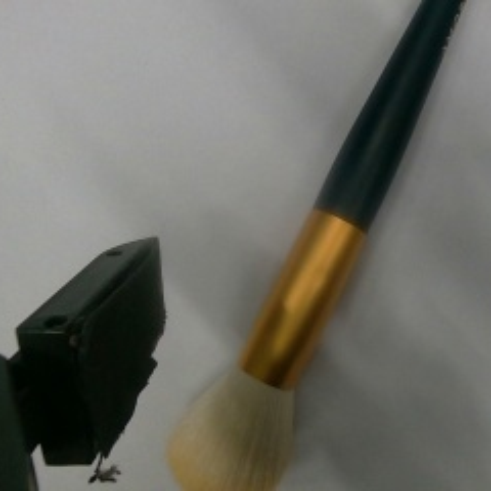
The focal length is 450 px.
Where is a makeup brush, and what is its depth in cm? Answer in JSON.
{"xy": [230, 444], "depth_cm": 11.1}
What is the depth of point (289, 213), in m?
0.131
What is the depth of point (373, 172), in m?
0.119
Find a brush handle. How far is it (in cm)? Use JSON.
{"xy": [365, 166], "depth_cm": 11.9}
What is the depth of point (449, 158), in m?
0.132
